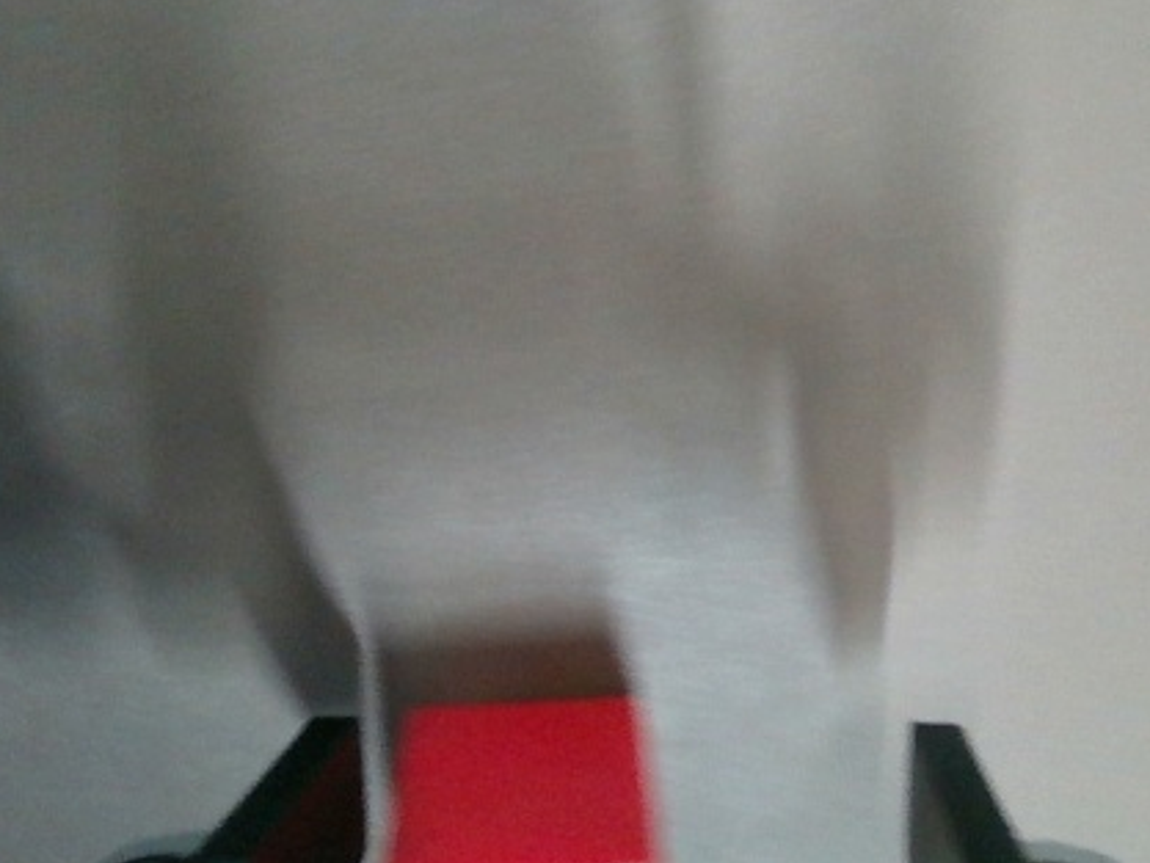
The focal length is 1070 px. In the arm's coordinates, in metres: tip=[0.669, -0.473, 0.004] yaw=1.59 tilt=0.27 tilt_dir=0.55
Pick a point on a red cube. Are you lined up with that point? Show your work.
Red cube: pixel (517, 825)
Spot straight below the gripper: (639, 801)
Offset right in the image ~ -0.017 m
Offset up in the image ~ 0.014 m, ignoring height (the point only appears below the landing spot because of the viewpoint)
Image right, in the arm's axes = (cos(yaw), sin(yaw)) = (cos(1.59), sin(1.59)) = (-0.019, 1.000)
Image up, in the arm's axes = (-sin(yaw), cos(yaw)) = (-1.000, -0.019)
Move = offset right * image right + offset up * image up = -0.017 * (-0.019, 1.000) + 0.014 * (-1.000, -0.019) = (-0.014, -0.017) m
Goal = tip + move = (0.669, -0.473) + (-0.014, -0.017) = (0.655, -0.490) m
Distance to move = sqrt((-0.014)**2 + (-0.017)**2) = 0.022 m
Lined up (within 0.02 m)? 0.022 >= 0.02, so no
